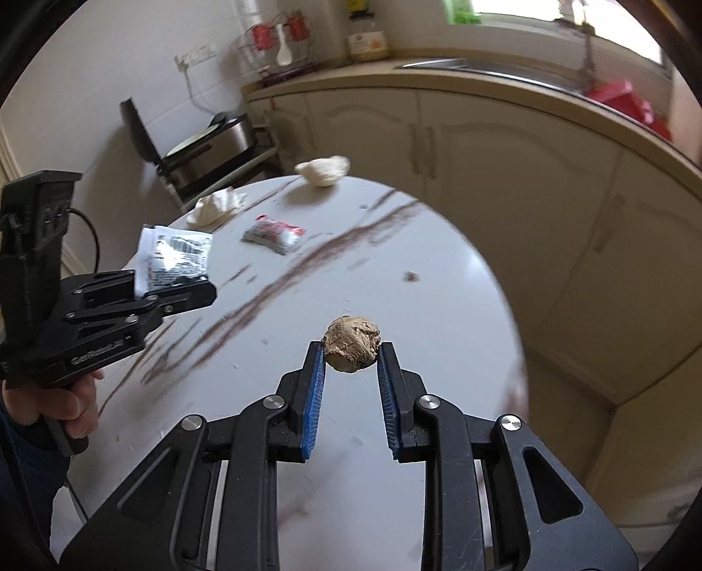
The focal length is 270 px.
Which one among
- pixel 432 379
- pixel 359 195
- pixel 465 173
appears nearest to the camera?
pixel 432 379

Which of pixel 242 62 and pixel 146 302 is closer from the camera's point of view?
pixel 146 302

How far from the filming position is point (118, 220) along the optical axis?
0.837 meters

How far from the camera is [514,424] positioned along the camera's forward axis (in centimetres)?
6.4

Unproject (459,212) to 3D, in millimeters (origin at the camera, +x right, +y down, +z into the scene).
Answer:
(284, -179, 623)

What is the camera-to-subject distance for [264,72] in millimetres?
886

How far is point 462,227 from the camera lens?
0.648m

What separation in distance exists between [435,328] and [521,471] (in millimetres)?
134

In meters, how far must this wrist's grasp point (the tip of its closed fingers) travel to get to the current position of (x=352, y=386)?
0.046

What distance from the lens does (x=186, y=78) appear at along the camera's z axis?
737mm

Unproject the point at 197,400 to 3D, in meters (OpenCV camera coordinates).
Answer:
(-0.118, 0.093, 0.178)

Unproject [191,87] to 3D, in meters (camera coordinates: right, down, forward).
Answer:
(-0.653, -0.827, 0.775)

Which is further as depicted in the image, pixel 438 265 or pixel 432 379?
pixel 438 265

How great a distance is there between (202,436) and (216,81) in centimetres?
130.6

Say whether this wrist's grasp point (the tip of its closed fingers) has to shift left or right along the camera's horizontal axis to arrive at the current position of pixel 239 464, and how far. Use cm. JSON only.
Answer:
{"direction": "left", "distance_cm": 2.8}

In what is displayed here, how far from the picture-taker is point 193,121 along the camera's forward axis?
87.1cm

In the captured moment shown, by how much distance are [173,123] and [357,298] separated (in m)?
1.171

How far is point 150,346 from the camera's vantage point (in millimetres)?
225

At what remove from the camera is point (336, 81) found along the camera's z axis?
23.07 inches

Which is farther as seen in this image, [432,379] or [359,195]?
[359,195]

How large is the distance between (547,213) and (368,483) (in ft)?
1.839

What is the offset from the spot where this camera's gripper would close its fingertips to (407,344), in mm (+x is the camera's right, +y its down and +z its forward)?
(40, 4, 47)

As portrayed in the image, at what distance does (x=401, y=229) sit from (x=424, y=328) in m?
0.108

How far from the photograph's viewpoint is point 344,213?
28.6 cm

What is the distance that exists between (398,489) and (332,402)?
0.229 ft

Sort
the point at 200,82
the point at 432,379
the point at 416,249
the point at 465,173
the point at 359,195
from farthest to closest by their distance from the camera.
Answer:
the point at 200,82
the point at 465,173
the point at 359,195
the point at 416,249
the point at 432,379

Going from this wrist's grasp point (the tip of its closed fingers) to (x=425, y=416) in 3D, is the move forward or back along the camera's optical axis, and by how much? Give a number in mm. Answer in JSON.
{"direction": "back", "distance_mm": 55}
